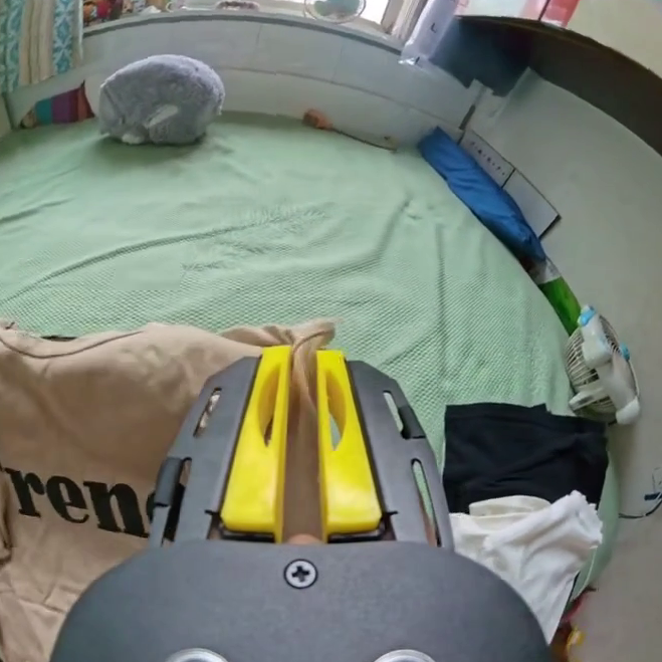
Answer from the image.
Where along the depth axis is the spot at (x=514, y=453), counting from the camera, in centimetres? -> 27
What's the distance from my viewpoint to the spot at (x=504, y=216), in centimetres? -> 75
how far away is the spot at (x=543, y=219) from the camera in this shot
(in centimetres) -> 77
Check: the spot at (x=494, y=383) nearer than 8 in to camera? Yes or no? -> No
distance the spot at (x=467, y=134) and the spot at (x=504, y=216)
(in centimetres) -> 65
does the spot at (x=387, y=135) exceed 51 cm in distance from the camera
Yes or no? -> Yes
